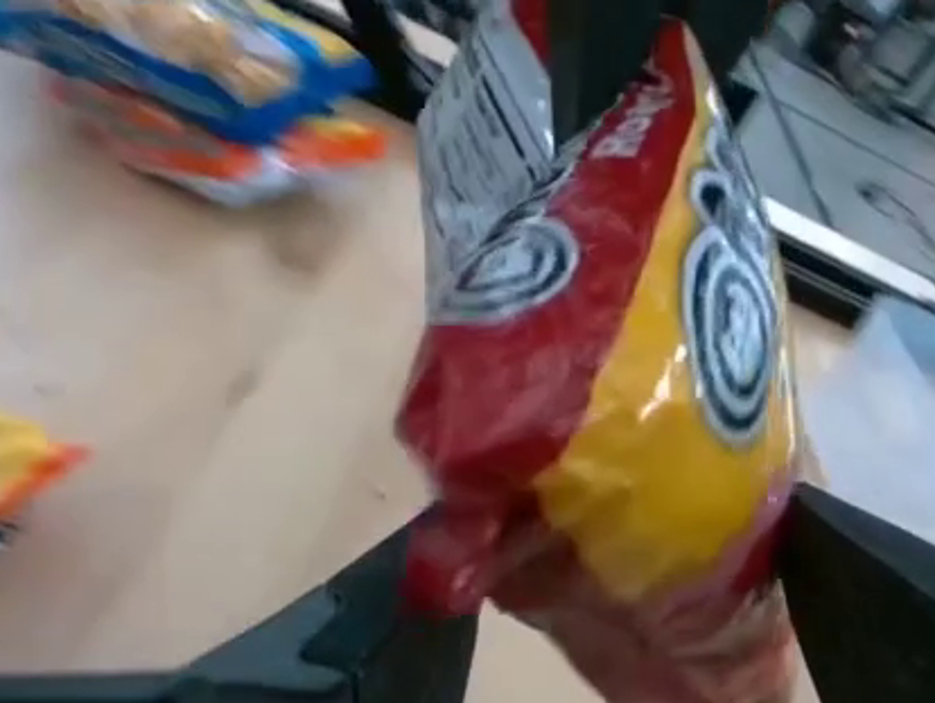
Operator: Quick one: tapping the blue packet located at (x=238, y=64) to move it nearer the red Maruchan packet located at (x=599, y=419). left or right side, as seen in the image?
Robot: left
Operator: Comparing closeness to the camera, which of these claims is accurate: the red Maruchan packet located at (x=599, y=419) is nearer or the blue packet located at (x=238, y=64) is nearer?
Robot: the red Maruchan packet is nearer
Operator: Reading this image like a line of Arabic text, which would you reach first, the red Maruchan packet located at (x=599, y=419) or the blue packet located at (x=238, y=64)?
Robot: the red Maruchan packet
Operator: Turn the image upside down: which of the red Maruchan packet located at (x=599, y=419) or the blue packet located at (x=238, y=64) would now appear higher?
Robot: the red Maruchan packet
